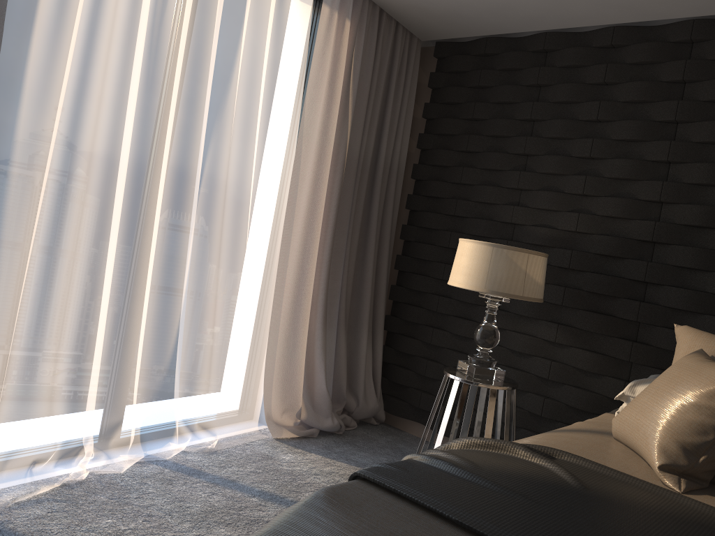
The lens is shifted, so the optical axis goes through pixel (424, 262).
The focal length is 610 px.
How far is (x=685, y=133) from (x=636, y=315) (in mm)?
913

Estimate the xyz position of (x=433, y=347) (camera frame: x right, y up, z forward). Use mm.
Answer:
(50, -525, 3775)

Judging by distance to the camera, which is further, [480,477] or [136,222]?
[136,222]

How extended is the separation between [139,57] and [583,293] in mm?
2293

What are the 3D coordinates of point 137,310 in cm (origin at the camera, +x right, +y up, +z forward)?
(-117, -20, 251)

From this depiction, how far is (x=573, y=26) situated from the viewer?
3.34 metres

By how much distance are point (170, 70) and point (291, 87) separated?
78cm

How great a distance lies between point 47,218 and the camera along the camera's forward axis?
7.30ft

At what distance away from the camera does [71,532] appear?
2059 millimetres

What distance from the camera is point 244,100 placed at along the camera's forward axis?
2892mm

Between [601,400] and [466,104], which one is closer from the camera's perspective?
[601,400]

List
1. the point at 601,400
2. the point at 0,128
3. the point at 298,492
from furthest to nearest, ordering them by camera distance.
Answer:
the point at 601,400 > the point at 298,492 > the point at 0,128

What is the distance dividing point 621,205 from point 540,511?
6.80 feet

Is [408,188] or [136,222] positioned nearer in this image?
[136,222]

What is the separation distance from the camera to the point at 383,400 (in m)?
3.94

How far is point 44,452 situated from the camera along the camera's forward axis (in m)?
2.34

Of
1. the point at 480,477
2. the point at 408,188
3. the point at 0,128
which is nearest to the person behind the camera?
the point at 480,477

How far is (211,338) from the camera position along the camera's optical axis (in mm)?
2924

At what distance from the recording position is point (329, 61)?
334 cm

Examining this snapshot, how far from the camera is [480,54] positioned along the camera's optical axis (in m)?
3.75

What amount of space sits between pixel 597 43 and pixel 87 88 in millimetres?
2453

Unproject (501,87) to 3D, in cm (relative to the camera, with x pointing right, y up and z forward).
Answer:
(45, 103, 361)

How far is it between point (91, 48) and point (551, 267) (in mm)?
2326
